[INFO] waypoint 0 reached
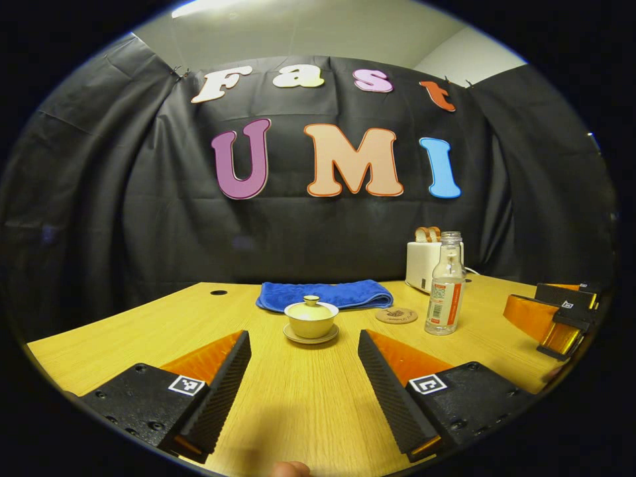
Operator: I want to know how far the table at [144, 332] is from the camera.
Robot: Approx. 9.7 inches.
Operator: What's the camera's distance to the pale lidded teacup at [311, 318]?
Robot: Approx. 11.1 inches.
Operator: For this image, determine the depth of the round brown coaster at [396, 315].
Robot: Approx. 14.8 inches.
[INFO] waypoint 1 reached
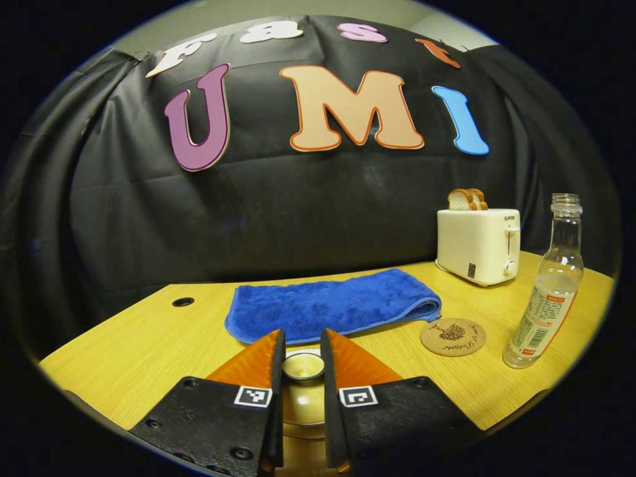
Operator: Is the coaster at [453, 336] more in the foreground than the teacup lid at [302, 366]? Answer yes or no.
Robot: No.
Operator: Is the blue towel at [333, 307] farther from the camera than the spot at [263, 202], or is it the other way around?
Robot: The spot at [263, 202].
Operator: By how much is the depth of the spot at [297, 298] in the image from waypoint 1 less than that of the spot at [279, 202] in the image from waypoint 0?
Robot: 15.2 inches.
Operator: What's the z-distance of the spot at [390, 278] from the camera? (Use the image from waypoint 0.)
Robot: Approx. 29.1 inches.
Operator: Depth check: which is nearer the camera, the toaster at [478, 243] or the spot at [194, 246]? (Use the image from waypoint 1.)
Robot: The toaster at [478, 243].
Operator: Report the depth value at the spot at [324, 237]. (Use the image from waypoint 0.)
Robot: Approx. 28.2 inches.
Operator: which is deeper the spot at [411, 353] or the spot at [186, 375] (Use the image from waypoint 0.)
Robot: The spot at [411, 353].
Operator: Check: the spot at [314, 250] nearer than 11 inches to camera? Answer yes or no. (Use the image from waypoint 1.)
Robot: No.
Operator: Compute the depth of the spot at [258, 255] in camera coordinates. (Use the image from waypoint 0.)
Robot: Approx. 28.2 inches.
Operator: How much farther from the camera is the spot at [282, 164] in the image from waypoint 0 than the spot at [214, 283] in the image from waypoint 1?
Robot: 6.8 inches.
